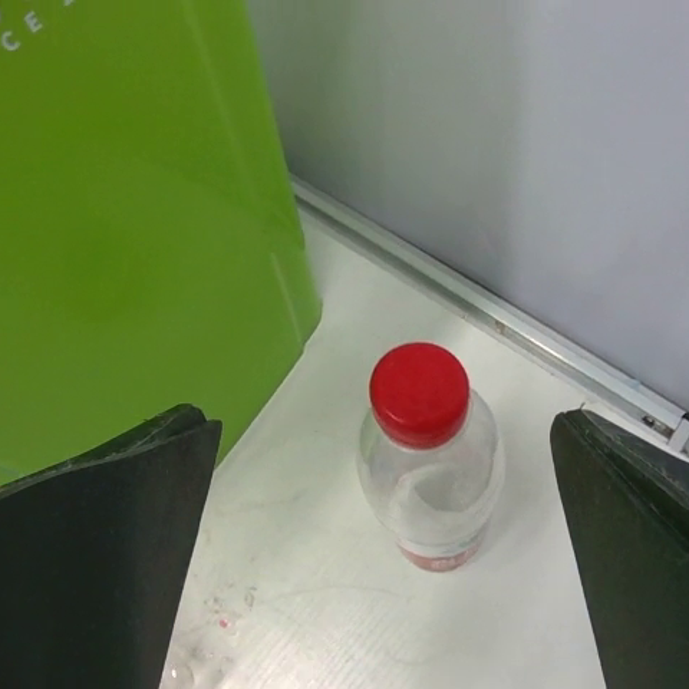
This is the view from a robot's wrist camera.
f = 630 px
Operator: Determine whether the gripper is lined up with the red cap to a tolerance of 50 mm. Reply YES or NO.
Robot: YES
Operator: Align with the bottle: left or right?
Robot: right
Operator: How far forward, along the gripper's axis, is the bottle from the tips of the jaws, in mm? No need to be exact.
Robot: 20 mm
